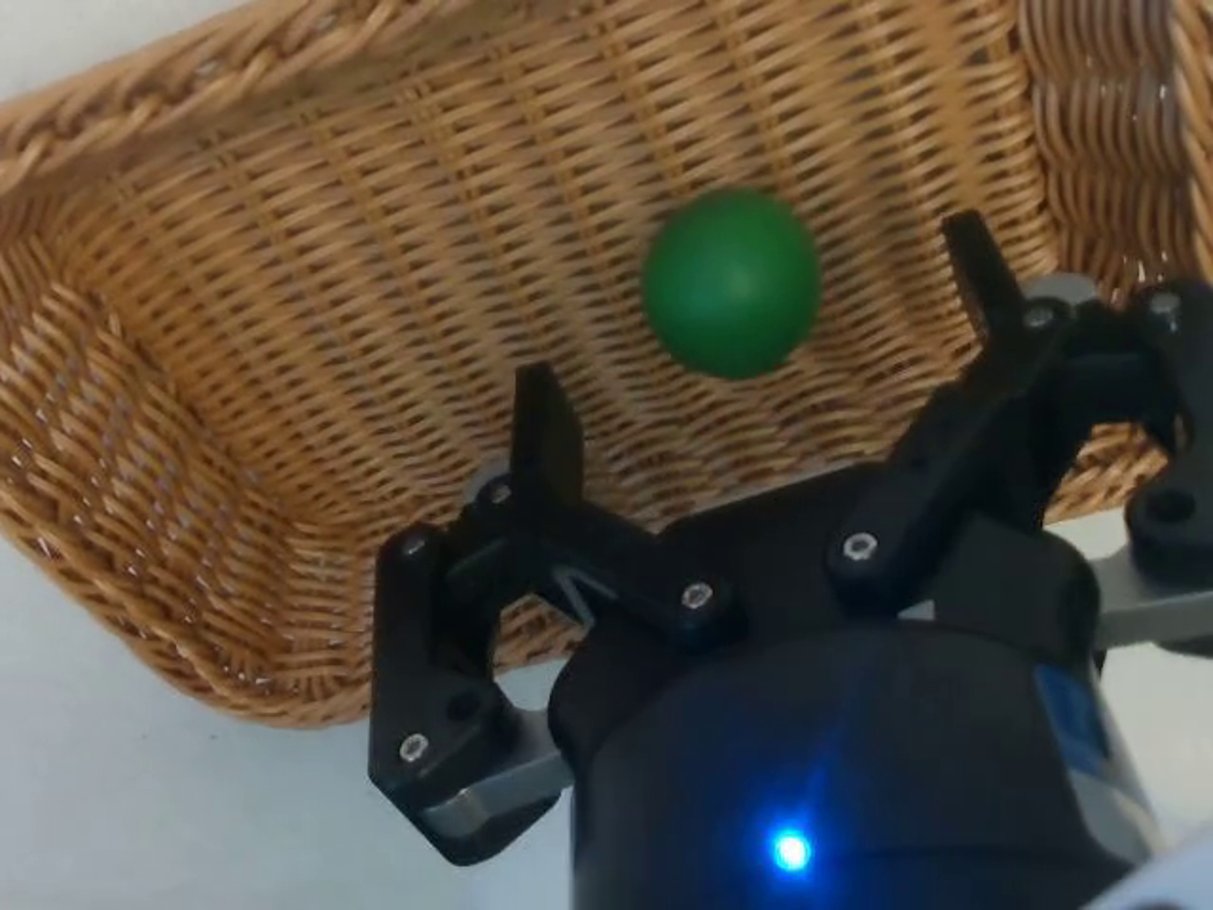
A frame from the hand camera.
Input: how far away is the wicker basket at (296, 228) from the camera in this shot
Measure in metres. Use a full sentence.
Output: The wicker basket at (296, 228) has a depth from the camera of 0.295m.
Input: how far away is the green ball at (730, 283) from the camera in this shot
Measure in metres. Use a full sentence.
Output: The green ball at (730, 283) has a depth from the camera of 0.258m.
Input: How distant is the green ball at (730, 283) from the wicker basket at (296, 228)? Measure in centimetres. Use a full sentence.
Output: The actual distance between the wicker basket at (296, 228) and the green ball at (730, 283) is close to 11.5cm.
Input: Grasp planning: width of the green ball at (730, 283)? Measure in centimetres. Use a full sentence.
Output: The green ball at (730, 283) is approximately 4.1cm in width.
